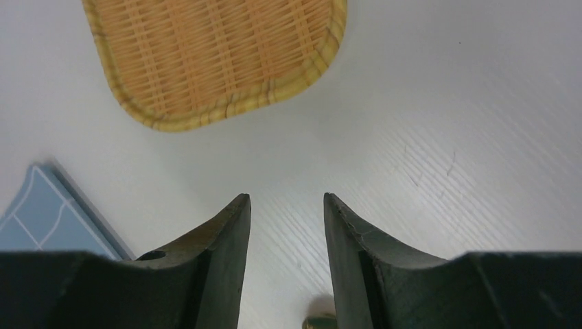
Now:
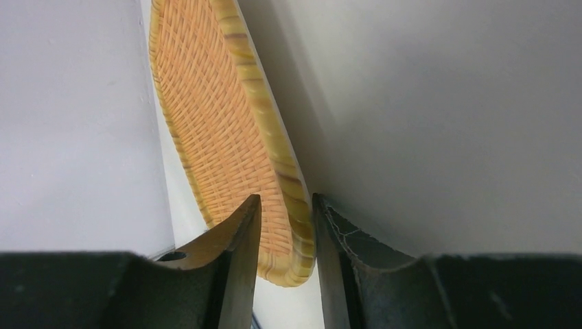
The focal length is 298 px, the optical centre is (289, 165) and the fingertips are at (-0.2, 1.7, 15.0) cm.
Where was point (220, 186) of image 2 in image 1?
[166, 73]
